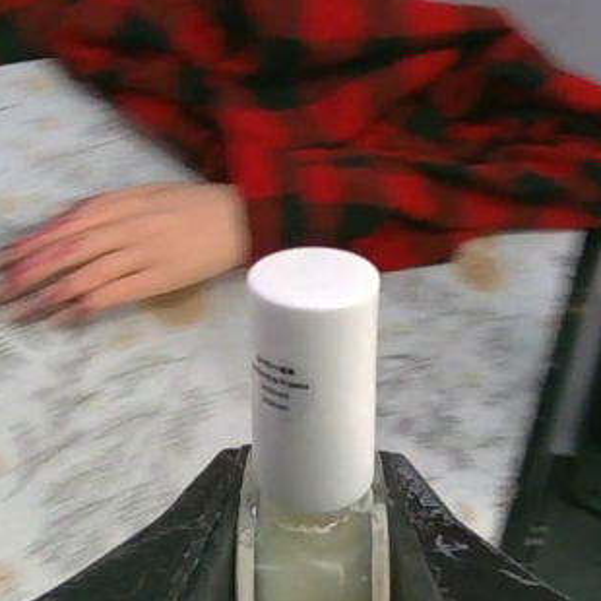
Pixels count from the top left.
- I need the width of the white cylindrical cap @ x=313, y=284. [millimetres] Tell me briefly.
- The span of the white cylindrical cap @ x=313, y=284 from edge to edge is 15 mm.
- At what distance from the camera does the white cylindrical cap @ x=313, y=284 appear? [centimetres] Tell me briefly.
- The depth of the white cylindrical cap @ x=313, y=284 is 9.7 cm.
